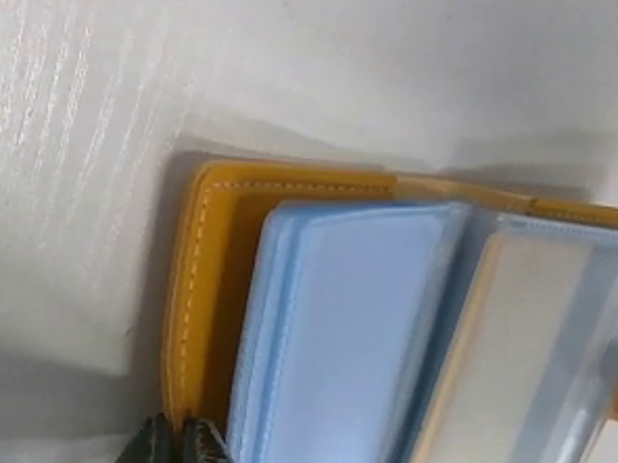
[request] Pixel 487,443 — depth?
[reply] From the viewpoint of this photo, pixel 487,443 is 21.2 cm away.
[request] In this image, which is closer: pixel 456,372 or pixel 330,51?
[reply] In the depth comparison of pixel 456,372 and pixel 330,51, the closer one is pixel 330,51.
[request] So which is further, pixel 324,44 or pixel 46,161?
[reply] Comparing pixel 46,161 and pixel 324,44, the more distant object is pixel 324,44.
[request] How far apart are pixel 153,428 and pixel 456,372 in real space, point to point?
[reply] A string stretched from pixel 153,428 to pixel 456,372 would measure 8.7 cm.
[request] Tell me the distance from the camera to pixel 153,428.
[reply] The picture puts pixel 153,428 at a depth of 12.7 cm.
